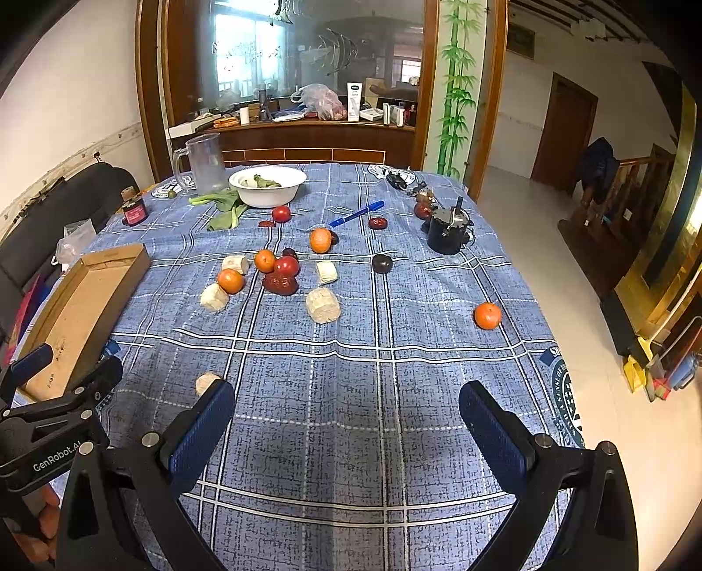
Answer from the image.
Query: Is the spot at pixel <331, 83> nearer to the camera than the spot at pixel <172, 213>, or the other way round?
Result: The spot at pixel <172, 213>
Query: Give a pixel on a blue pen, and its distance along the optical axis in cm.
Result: <356, 213>, 46.3cm
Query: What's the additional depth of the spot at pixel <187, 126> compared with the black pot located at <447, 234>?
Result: 54.4cm
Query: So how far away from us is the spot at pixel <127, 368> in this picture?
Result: 23.1cm
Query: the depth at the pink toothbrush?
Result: Can't see any pink toothbrush
